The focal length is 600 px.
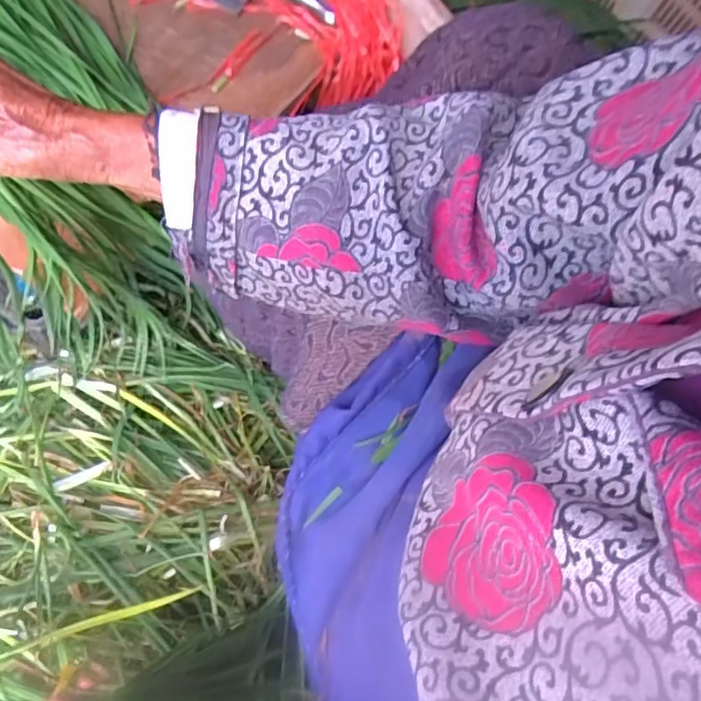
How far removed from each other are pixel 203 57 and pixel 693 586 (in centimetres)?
74.3

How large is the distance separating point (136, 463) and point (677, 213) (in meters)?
0.522

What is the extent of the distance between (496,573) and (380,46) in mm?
678

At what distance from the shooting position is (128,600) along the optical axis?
0.528 meters

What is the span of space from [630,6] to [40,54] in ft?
2.780

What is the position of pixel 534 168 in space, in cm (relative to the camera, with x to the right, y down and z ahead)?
(8.1, -7.9, 31.2)

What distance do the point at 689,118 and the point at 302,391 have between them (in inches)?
10.59

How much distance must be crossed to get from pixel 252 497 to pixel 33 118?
1.300 feet

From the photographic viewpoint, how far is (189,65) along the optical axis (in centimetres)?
73.1

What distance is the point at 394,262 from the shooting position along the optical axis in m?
0.363

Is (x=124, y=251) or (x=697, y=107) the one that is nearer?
(x=697, y=107)

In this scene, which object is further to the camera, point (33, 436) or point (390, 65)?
point (390, 65)

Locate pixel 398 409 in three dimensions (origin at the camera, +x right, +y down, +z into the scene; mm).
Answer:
(29, 43, 407)

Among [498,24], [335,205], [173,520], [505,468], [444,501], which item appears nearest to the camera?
[505,468]

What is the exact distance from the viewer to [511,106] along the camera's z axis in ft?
1.296

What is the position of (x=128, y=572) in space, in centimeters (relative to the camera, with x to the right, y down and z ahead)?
(-22.0, 22.0, 54.1)

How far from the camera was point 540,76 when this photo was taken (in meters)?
0.477

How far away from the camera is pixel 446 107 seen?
383 millimetres

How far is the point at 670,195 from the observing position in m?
0.249

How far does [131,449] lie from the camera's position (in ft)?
2.003

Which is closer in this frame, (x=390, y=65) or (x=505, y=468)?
(x=505, y=468)

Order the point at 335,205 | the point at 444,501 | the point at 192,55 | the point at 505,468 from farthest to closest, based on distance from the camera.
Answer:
the point at 192,55, the point at 335,205, the point at 444,501, the point at 505,468

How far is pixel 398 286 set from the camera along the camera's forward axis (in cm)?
36.8
